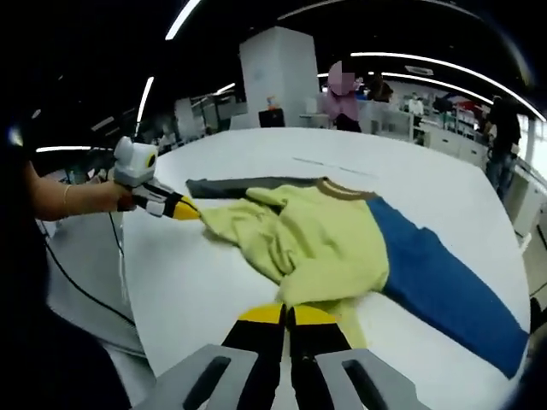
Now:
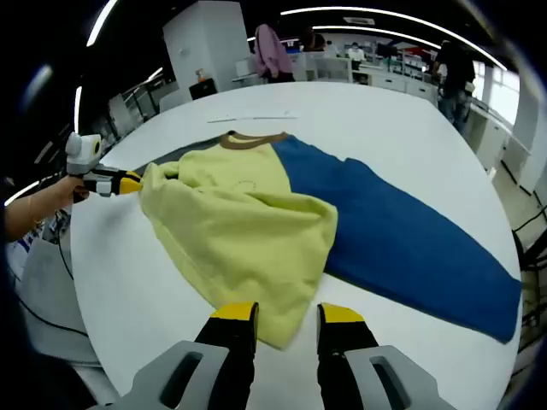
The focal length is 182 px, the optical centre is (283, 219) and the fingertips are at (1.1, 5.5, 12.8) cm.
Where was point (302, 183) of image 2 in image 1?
[393, 243]
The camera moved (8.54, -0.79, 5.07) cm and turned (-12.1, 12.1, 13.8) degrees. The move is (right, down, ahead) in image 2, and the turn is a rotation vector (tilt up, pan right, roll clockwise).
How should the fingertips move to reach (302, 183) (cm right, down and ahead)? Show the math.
Same point in image 1: (393, 243)
Lens distortion: too large to triangulate
Depth ≈ 21.1 cm
Right of the camera ≈ 2.3 cm
Down from the camera ≈ -4.3 cm
From the fingertips = (right, down, depth) - fingertips = (2.3, -4.3, 21.1) - (1.1, 5.5, 12.8) = (1.2, -9.8, 8.3) cm
Between the fingers? no
